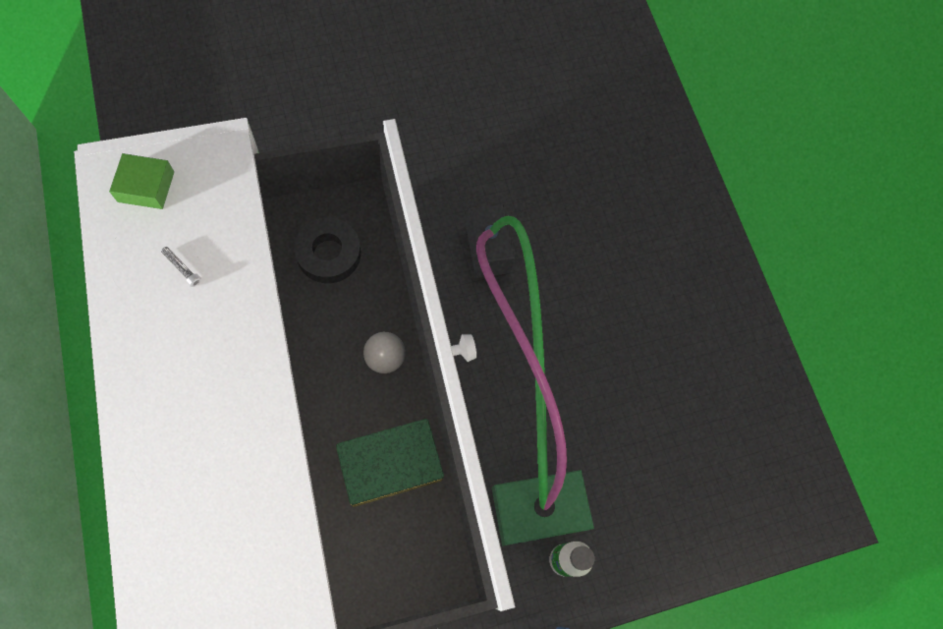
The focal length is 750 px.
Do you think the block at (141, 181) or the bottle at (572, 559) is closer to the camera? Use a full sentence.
Depth-wise, of the block at (141, 181) and the bottle at (572, 559), the nearer is the block.

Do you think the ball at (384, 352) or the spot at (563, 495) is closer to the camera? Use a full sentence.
Depth-wise, of the ball at (384, 352) and the spot at (563, 495), the nearer is the ball at (384, 352).

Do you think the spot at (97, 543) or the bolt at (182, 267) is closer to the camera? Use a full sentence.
Depth-wise, of the spot at (97, 543) and the bolt at (182, 267), the nearer is the bolt at (182, 267).

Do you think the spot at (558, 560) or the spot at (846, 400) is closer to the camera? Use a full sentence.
Depth-wise, of the spot at (558, 560) and the spot at (846, 400), the nearer is the spot at (558, 560).

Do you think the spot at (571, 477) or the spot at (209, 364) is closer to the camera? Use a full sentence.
Depth-wise, of the spot at (571, 477) and the spot at (209, 364), the nearer is the spot at (209, 364).

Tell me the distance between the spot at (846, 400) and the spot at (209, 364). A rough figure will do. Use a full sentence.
The 3D distance between the spot at (846, 400) and the spot at (209, 364) comes to 1698 millimeters.

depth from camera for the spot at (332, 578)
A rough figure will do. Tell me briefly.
The depth of the spot at (332, 578) is 717 millimeters.

